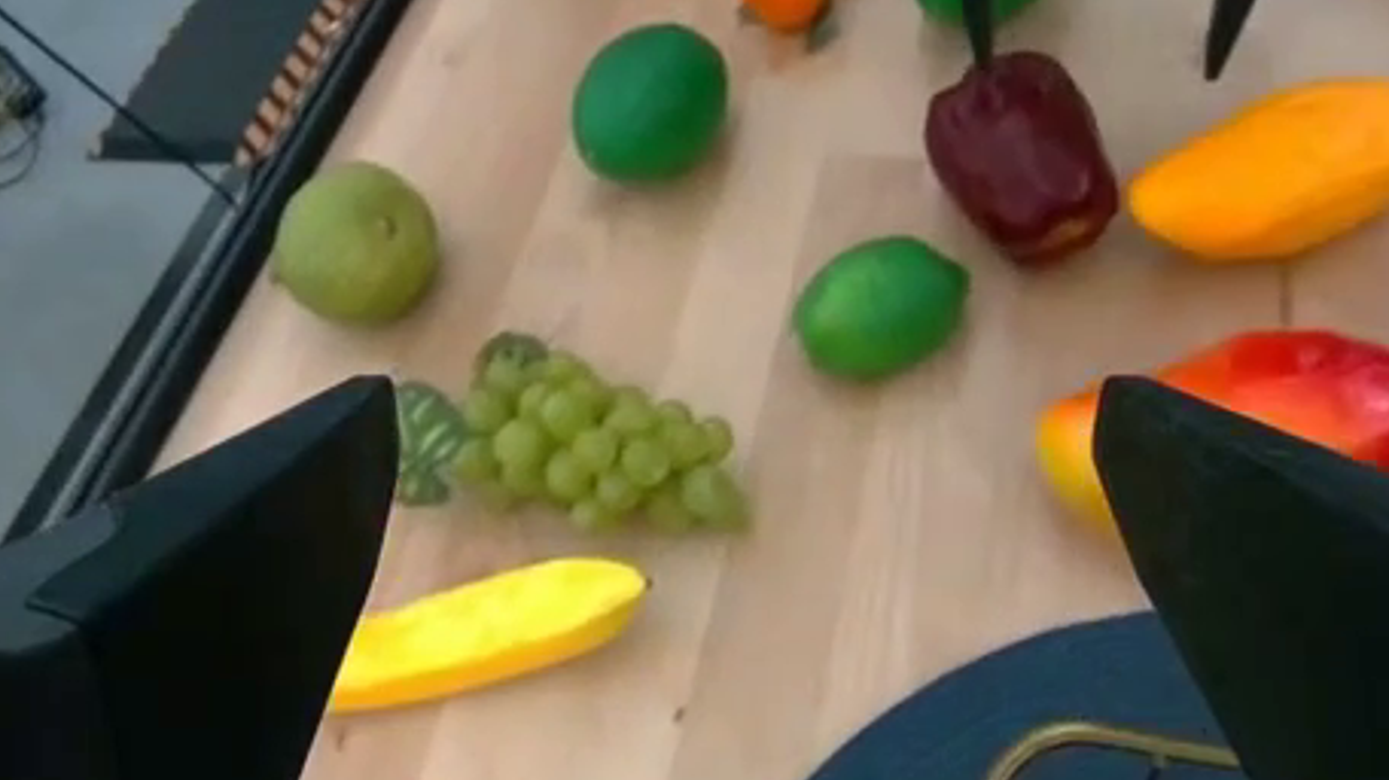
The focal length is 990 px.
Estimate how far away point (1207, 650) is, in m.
0.088
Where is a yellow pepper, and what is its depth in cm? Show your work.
Location: (1332, 147)
Endpoints: (1255, 102), (1323, 238)
Size in pixels = √((1323 − 1255)² + (238 − 102)²) = 152 px
Actual size ≈ 5.4 cm
Distance from the camera = focal length × actual size / size in pixels = 990 × 5.4 / 152 = 35.2 cm
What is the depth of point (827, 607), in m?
0.355
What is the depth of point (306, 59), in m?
2.117
